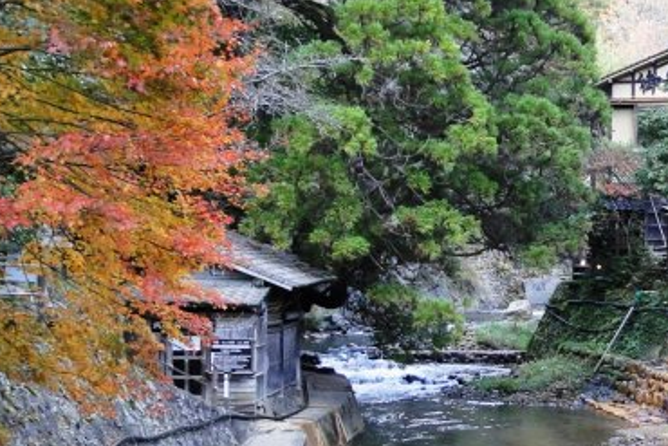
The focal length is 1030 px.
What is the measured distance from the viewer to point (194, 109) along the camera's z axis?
716cm

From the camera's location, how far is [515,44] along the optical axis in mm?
24070

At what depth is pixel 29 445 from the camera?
36.5ft

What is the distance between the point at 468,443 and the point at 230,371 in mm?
5517

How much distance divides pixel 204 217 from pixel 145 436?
5906 millimetres

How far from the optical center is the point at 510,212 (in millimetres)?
23944

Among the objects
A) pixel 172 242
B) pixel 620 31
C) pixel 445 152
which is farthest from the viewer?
pixel 620 31

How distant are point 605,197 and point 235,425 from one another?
17401 millimetres

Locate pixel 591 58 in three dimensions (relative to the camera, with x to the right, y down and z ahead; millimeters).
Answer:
(6364, -4097, 24995)

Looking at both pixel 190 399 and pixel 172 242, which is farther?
pixel 190 399

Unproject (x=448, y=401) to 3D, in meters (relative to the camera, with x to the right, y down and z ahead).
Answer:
(3.18, 4.98, 28.28)

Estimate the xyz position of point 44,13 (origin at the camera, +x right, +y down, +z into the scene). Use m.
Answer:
(-1.64, -1.21, 6.45)

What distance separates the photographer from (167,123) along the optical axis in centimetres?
691

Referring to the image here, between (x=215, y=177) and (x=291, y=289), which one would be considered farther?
(x=291, y=289)

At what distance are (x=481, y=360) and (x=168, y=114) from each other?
1215 inches

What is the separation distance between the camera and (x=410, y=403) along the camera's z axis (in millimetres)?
27976

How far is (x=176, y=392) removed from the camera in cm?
1704

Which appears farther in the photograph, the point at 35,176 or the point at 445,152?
the point at 445,152

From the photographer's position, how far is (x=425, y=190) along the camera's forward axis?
22.1 meters

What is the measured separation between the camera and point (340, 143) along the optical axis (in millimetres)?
21018

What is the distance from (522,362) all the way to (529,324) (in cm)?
813

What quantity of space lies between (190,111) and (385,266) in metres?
16.9

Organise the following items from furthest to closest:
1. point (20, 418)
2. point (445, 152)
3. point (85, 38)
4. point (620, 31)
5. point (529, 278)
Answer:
point (620, 31) > point (529, 278) > point (445, 152) > point (20, 418) > point (85, 38)
